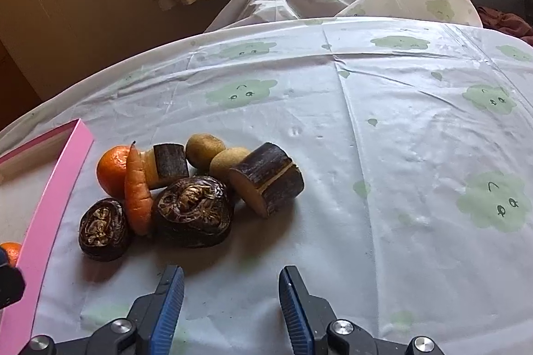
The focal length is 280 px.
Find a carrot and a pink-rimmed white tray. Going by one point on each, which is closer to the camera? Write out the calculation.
Carrot: at (139, 202), depth ≈ 16.4 cm
Pink-rimmed white tray: at (19, 202), depth ≈ 25.4 cm
Compare the depths: 16.4 < 25.4
Closer to the camera: carrot
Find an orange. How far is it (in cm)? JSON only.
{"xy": [113, 164], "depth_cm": 18.5}
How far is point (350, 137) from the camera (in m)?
0.177
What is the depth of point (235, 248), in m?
0.152
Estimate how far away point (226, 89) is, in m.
0.256
